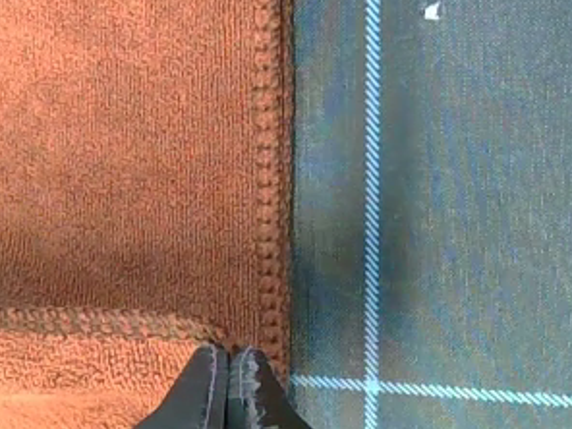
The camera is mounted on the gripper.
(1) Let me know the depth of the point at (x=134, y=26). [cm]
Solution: Close to 18.6 cm.
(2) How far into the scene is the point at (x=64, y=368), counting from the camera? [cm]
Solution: I'd say 18.5 cm.
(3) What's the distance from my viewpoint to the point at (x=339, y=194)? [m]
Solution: Looks like 0.185 m.
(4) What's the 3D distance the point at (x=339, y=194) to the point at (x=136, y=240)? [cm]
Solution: About 5.4 cm.
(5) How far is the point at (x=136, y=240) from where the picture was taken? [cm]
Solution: I'd say 19.5 cm.
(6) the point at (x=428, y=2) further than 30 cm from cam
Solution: No.
